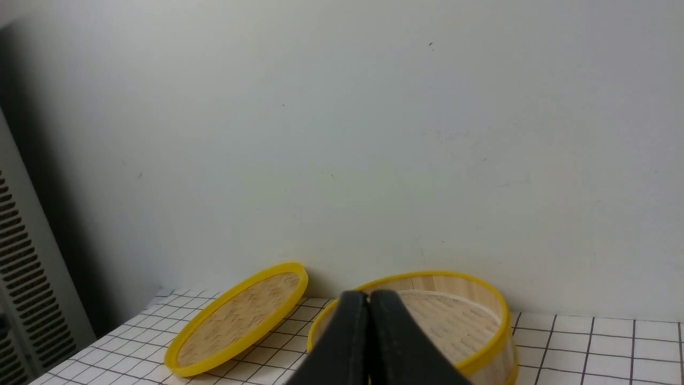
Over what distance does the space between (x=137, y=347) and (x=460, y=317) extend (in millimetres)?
617

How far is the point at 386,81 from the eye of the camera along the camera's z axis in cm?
68.5

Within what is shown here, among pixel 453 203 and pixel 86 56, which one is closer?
pixel 453 203

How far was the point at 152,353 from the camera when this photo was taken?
0.875 meters

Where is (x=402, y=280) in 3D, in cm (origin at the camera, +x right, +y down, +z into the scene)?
(7.7, 12.1, 74.2)

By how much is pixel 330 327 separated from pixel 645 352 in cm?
59.1

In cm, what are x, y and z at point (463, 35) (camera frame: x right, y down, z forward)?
(13.9, -20.8, 61.1)

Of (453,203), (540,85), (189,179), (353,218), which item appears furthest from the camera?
(189,179)

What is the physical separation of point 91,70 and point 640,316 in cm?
106.9

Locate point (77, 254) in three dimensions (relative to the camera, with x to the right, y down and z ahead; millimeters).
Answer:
(-733, 141, 1299)

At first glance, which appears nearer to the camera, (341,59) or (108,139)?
(341,59)

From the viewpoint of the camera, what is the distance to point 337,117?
2.445 feet

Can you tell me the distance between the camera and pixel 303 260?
34.94 inches

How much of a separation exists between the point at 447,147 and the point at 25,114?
1.076 m

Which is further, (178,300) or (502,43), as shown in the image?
(178,300)

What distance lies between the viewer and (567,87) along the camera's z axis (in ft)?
1.880

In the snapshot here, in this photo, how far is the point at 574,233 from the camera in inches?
24.59

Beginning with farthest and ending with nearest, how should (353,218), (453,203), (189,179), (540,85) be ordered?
(189,179), (353,218), (453,203), (540,85)

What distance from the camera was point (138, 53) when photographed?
0.920 metres

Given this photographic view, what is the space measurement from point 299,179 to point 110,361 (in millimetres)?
484

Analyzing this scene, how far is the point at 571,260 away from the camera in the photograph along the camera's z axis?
63.9 cm

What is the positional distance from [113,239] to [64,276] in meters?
0.134

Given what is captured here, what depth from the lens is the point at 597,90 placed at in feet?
1.830
